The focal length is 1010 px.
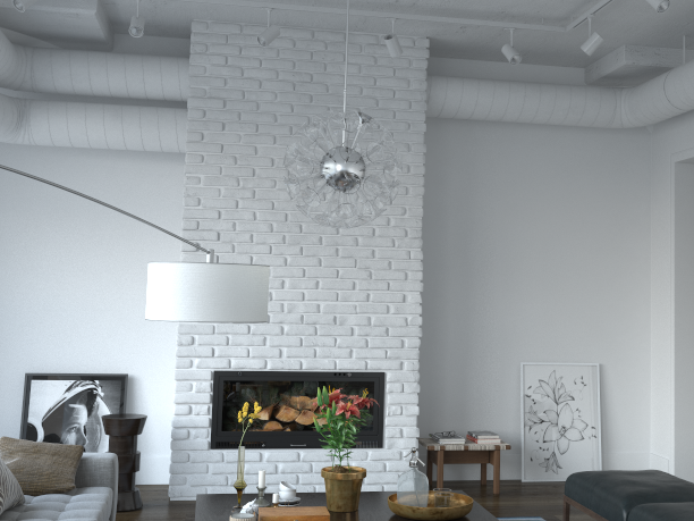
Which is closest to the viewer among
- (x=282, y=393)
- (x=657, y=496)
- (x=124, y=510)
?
(x=657, y=496)

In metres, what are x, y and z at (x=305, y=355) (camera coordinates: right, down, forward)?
(-0.28, 0.64, 6.93)

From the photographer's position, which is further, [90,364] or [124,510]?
[90,364]

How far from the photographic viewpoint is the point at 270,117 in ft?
22.8

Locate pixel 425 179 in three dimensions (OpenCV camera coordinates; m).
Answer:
(0.60, -0.62, 7.68)

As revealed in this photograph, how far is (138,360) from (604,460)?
142 inches

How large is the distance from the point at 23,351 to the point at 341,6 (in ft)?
10.8

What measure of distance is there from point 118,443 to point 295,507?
8.47 ft

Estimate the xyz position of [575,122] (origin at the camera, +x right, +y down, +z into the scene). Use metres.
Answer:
(1.72, -1.04, 7.44)

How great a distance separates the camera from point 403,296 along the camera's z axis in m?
7.03

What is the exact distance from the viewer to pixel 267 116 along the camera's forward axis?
22.8ft

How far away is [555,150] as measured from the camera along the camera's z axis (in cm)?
783

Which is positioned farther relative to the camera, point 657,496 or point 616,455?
point 616,455

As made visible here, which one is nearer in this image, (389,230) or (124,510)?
(124,510)

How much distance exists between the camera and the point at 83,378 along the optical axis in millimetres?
7270

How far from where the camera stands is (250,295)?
3.56 m

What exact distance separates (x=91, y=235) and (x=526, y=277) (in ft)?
10.7

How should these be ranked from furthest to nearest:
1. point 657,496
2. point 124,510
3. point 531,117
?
point 531,117
point 124,510
point 657,496

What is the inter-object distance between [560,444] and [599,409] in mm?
412

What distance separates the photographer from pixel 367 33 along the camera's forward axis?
278 inches

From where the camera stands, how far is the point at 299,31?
6988 mm

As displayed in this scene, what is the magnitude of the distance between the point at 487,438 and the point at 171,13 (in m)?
3.68

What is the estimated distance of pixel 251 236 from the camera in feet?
22.7
